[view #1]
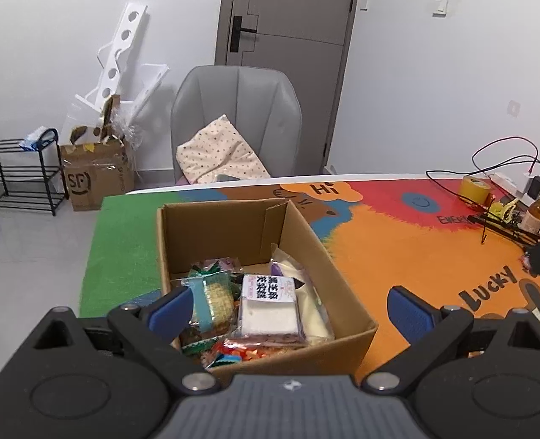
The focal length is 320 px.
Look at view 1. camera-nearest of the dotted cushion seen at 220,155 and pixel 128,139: The dotted cushion seen at 220,155.
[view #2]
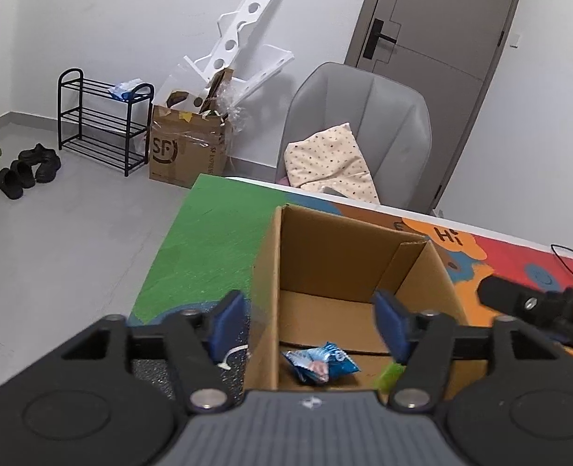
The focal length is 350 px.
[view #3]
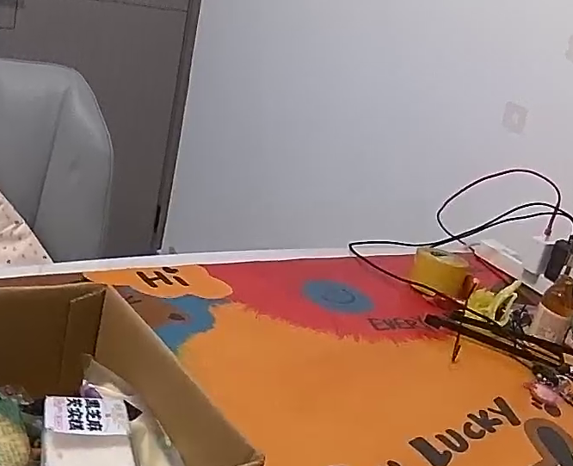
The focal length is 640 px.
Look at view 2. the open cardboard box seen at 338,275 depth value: 0.350 m.
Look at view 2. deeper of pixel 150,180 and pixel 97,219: Pixel 150,180.
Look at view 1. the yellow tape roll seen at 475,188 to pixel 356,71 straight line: 1.465 m.
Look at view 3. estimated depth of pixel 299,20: 1.764 m.
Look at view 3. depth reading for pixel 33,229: 1.189 m.
